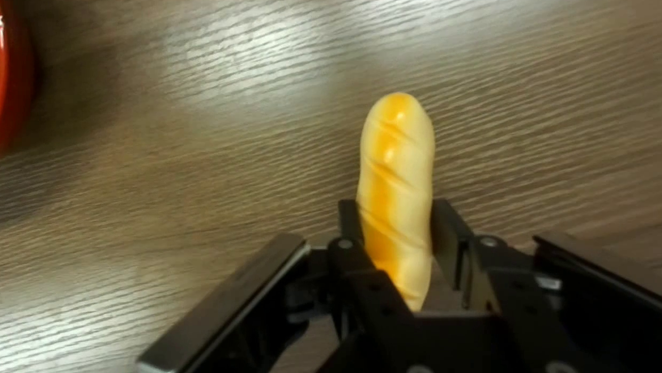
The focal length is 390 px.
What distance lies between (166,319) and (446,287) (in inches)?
8.24

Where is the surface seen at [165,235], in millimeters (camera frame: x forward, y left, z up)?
(247, 105, -31)

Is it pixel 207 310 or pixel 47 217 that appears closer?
pixel 207 310

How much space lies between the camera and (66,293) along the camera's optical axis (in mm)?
259

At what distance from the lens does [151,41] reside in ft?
0.766

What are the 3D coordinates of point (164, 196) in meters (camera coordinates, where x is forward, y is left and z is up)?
(0.244, 0.103, -0.006)

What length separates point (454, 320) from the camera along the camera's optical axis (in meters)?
0.093

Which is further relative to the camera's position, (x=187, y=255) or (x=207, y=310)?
(x=187, y=255)

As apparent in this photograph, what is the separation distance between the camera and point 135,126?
0.240 m

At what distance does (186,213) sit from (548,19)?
0.237m

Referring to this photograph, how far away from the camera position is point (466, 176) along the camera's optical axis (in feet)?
0.739

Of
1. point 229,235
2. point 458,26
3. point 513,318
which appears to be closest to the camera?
point 513,318

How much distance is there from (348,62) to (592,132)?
141 millimetres

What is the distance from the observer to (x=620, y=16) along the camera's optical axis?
8.24 inches

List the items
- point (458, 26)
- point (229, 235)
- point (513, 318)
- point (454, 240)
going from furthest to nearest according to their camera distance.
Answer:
point (229, 235), point (458, 26), point (454, 240), point (513, 318)

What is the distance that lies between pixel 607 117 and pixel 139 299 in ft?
0.985

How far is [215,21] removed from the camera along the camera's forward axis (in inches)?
8.99

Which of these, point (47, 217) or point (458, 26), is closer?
point (458, 26)

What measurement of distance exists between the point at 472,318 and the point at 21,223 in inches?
11.26

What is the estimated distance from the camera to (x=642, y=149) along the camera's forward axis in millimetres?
215

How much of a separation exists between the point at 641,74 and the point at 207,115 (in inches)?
9.59

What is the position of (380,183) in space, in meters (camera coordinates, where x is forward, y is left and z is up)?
(0.159, -0.020, 0.001)

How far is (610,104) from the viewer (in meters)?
0.214
